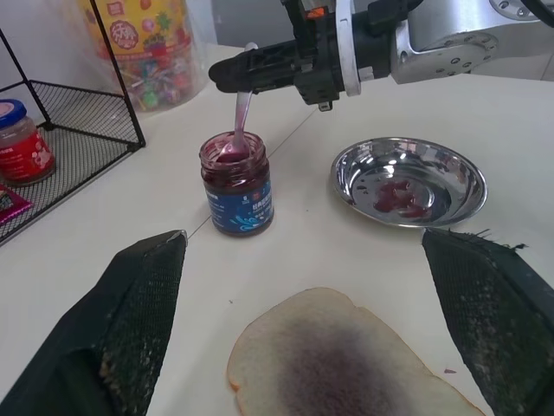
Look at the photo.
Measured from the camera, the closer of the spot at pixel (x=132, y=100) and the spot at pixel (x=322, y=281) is the spot at pixel (x=322, y=281).
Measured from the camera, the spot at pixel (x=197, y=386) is 21.5 centimetres away.
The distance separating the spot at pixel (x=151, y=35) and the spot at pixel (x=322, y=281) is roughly 41.6 centimetres.
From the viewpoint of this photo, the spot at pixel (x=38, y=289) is 28.2 centimetres away.
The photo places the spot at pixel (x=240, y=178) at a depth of 26.9 centimetres.
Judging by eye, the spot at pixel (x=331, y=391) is 19.4 centimetres from the camera.
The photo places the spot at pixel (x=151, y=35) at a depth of 47.0 centimetres.
